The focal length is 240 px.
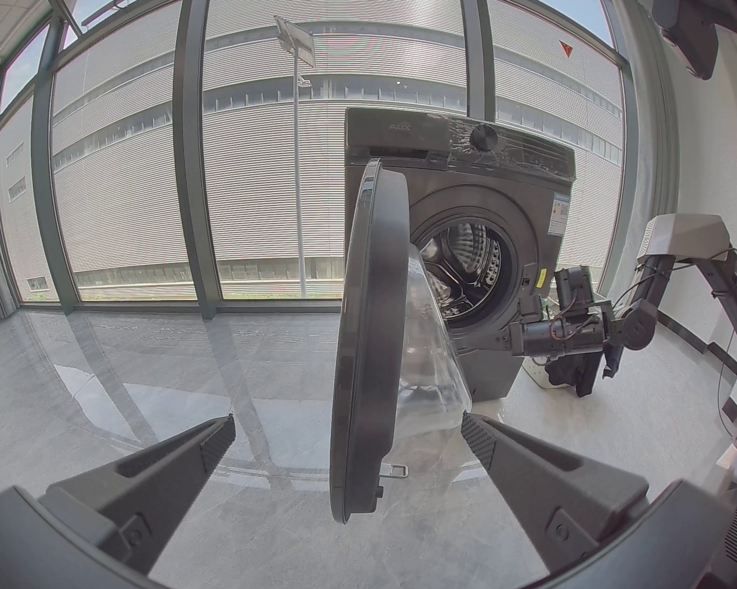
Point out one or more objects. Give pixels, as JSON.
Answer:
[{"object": "open door", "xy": [366, 341]}]

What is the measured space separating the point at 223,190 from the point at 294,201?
40.0 cm

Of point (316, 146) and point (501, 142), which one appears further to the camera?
point (316, 146)

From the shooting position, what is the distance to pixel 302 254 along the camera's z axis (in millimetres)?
1293

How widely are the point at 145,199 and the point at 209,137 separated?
547mm

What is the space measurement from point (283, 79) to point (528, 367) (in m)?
1.75

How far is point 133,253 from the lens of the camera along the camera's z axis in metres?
1.12

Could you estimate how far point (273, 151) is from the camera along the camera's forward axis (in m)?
1.05

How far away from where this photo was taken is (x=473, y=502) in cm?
47.6

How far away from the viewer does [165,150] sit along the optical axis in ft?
3.03

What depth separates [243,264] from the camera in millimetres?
1281

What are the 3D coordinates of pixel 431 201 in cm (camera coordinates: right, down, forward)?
(13.8, -20.2, 50.5)

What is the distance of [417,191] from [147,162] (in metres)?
1.50

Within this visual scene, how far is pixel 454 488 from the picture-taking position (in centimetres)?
51.8

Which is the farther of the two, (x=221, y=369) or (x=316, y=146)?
(x=316, y=146)

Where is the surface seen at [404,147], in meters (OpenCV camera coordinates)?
(0.077, -0.294, 0.441)

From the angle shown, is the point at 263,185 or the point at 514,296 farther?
the point at 263,185

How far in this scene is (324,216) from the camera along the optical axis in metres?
1.22
